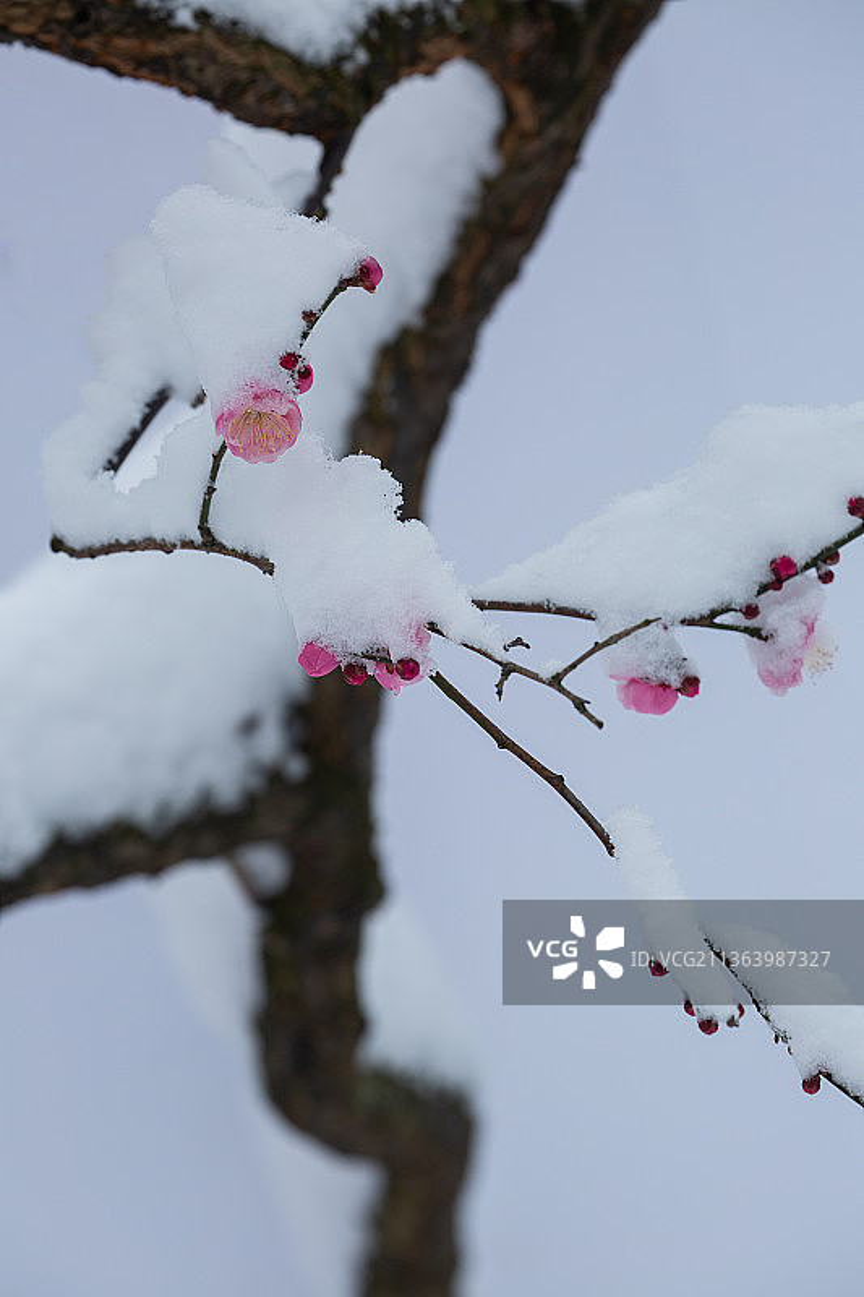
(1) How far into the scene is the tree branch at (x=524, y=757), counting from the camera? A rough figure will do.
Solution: 37 centimeters
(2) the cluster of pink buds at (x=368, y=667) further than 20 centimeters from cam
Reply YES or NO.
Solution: YES
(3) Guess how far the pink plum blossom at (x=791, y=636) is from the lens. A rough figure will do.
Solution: 39 centimeters
